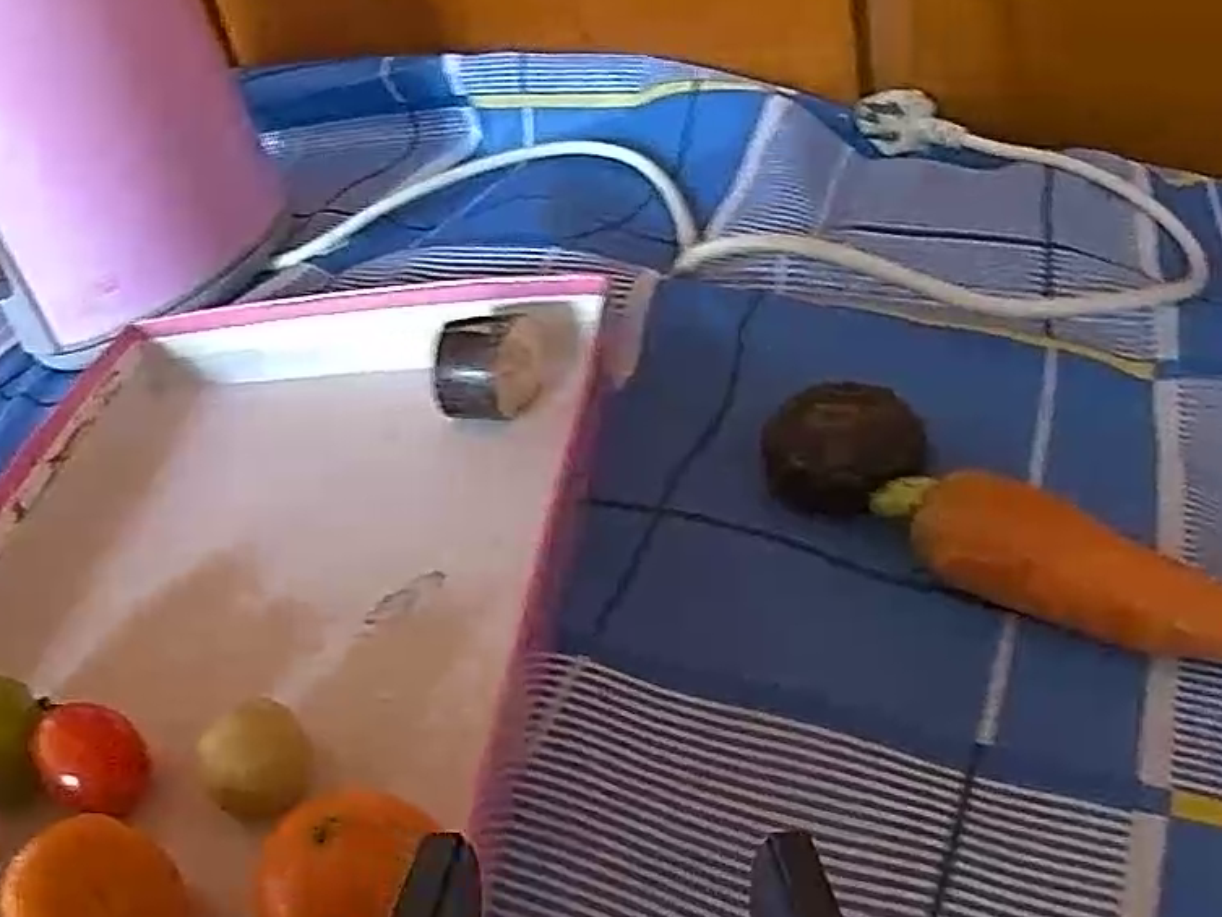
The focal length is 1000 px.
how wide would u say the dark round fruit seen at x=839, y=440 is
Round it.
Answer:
5 cm
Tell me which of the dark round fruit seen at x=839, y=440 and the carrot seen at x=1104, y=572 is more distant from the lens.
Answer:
the dark round fruit
